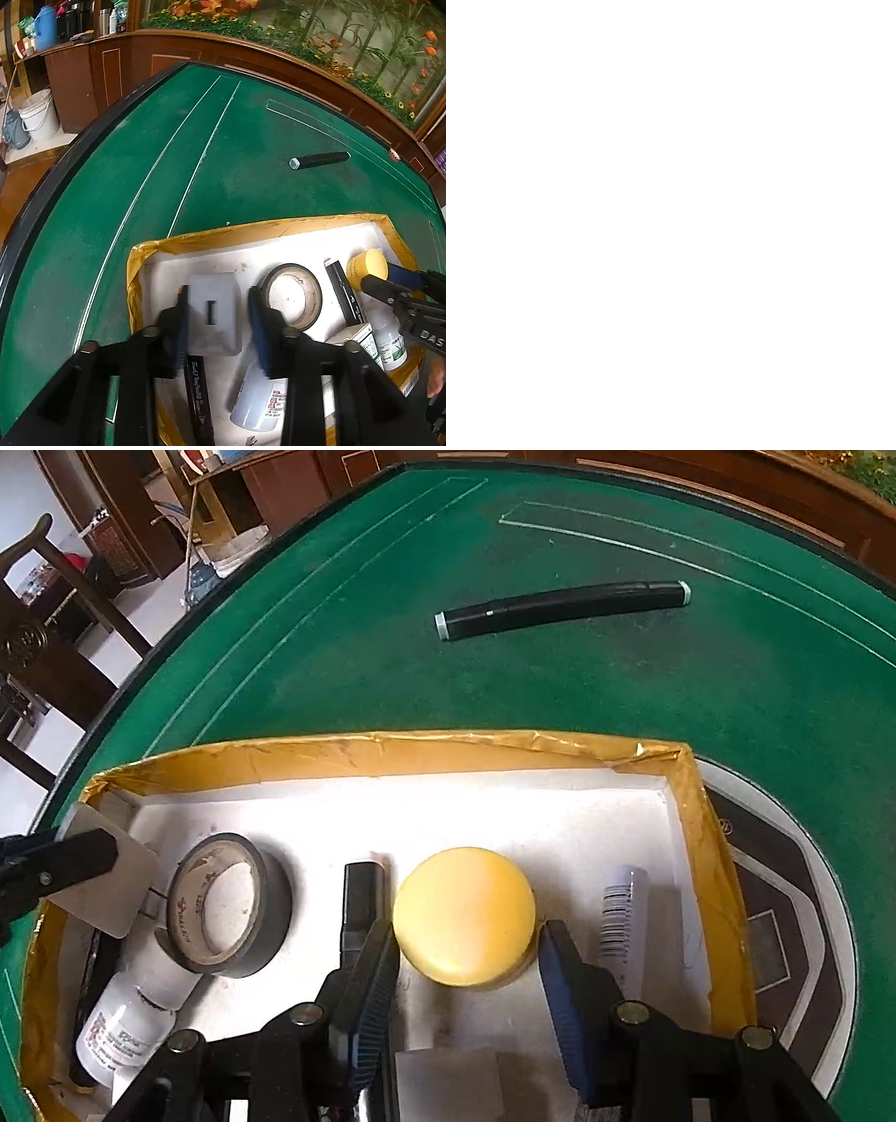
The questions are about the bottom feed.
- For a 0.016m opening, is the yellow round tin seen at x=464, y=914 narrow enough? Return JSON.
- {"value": false}
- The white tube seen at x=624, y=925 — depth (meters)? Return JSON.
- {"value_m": 0.125}
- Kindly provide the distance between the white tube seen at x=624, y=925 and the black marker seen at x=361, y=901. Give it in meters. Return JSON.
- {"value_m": 0.087}
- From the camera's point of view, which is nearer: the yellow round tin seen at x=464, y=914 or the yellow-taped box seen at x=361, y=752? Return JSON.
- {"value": "yellow round tin"}
